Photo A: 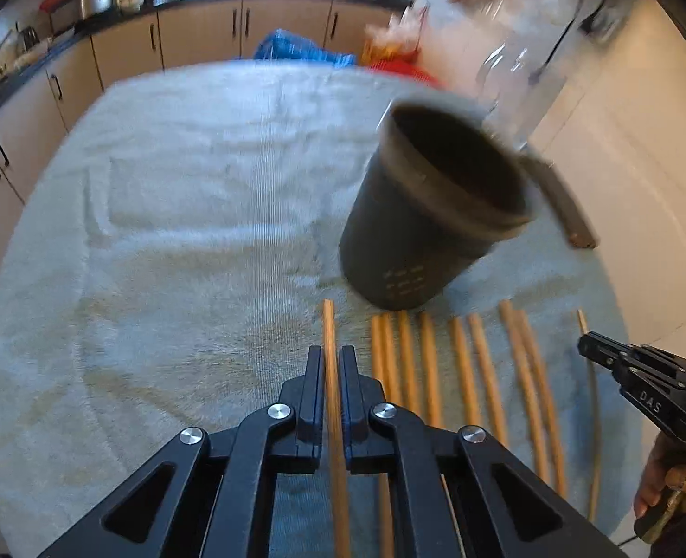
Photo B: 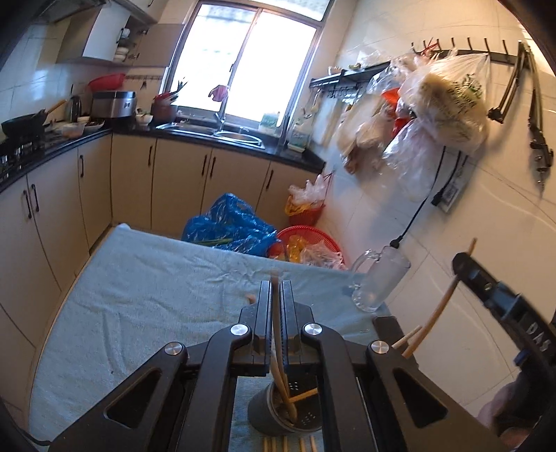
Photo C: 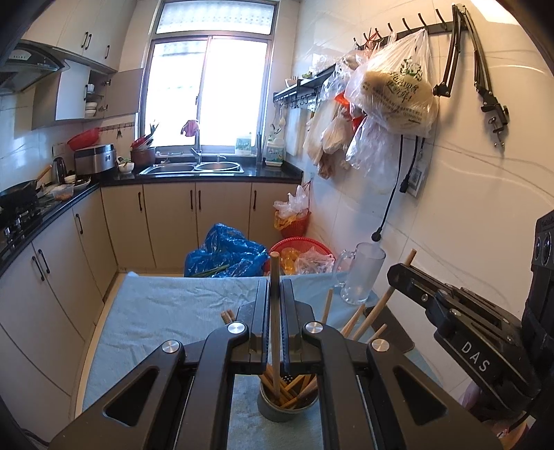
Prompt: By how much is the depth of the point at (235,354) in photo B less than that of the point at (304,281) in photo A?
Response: 105 mm.

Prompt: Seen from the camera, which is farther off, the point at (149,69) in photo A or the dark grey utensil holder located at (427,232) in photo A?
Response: The point at (149,69) in photo A.

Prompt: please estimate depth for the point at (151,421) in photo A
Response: About 113 mm.

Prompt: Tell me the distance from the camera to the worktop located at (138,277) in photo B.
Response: About 332 mm.

